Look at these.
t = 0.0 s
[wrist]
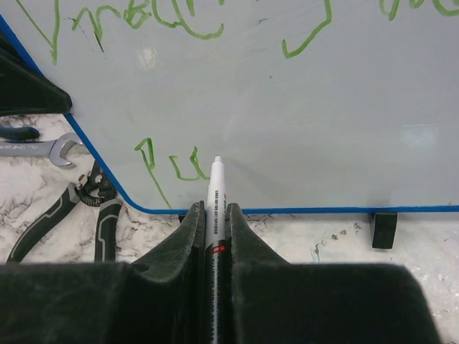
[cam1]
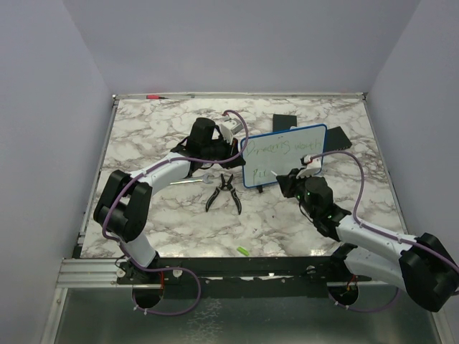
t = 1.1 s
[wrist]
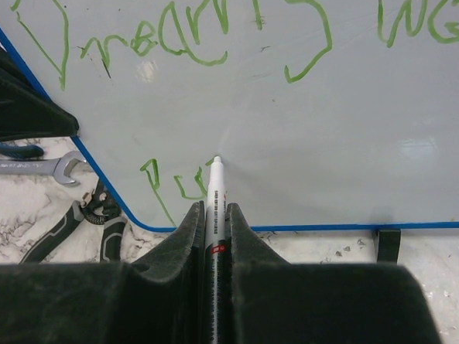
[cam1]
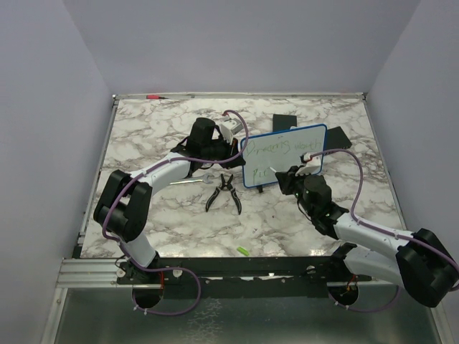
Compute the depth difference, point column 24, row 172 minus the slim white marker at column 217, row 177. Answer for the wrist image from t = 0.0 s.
by 7.5in
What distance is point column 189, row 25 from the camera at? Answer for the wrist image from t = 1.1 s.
I'd say 5.6in.
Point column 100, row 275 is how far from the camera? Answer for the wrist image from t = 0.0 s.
I'd say 1.4in.
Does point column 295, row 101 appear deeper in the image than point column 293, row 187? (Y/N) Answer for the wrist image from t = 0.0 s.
N
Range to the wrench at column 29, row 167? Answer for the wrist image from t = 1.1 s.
14.7in, roughly.
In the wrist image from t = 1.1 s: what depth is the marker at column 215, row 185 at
The camera is 6.4in from the marker at column 215, row 185.
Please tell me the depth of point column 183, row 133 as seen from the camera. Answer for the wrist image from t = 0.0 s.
The depth is 7.7in.
